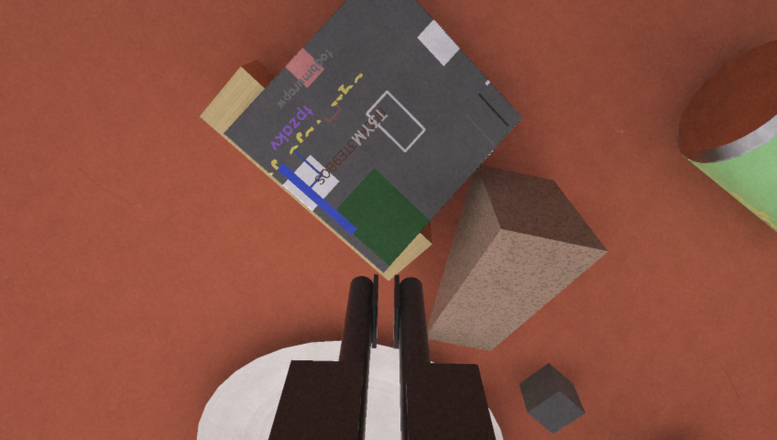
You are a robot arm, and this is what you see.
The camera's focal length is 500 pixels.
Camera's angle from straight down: 25 deg
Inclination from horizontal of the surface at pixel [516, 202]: 90 deg
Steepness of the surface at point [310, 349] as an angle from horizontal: 7 deg
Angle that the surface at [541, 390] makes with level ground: 90 deg
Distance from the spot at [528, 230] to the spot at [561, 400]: 15.8 cm
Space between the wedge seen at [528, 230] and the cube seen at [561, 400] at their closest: 3.4 cm
